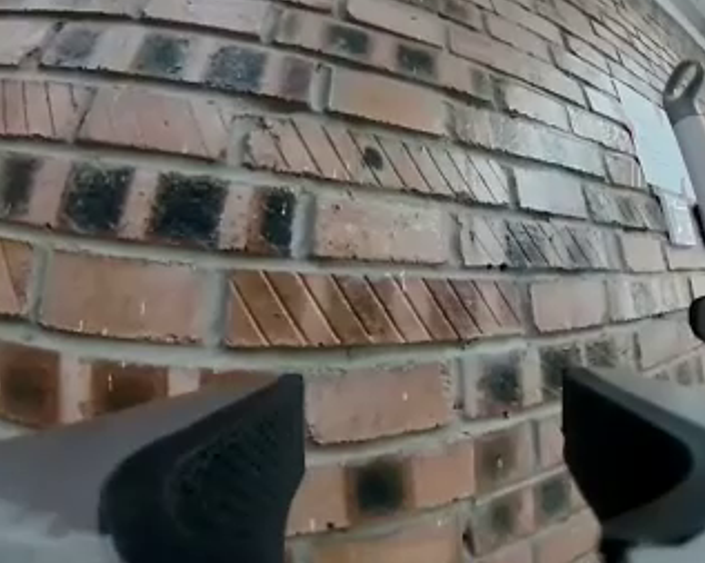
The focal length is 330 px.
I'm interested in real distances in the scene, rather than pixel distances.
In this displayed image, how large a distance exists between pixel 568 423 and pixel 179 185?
0.814 ft

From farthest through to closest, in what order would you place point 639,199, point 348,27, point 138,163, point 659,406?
point 639,199
point 348,27
point 138,163
point 659,406

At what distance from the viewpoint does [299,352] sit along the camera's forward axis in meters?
0.23

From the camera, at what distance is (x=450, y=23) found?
308mm

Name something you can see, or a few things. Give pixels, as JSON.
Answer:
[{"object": "broom handle", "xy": [703, 192]}]

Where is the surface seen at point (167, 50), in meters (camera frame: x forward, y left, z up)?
(0.225, 0.160, 0.175)

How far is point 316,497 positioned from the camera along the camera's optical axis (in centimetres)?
21.7

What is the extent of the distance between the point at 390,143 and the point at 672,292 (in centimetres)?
45.0

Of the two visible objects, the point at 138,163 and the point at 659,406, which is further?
the point at 138,163

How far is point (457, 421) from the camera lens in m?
0.25

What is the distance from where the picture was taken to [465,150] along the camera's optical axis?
28.7 centimetres

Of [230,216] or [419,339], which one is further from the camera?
[419,339]

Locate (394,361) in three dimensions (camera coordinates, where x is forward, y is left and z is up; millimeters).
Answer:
(242, -29, -58)

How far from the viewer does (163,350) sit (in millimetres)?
207

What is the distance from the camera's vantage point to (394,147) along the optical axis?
0.27 m

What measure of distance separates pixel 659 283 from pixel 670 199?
17.7 centimetres

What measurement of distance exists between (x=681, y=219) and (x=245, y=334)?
0.64 meters

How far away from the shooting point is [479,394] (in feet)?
0.83
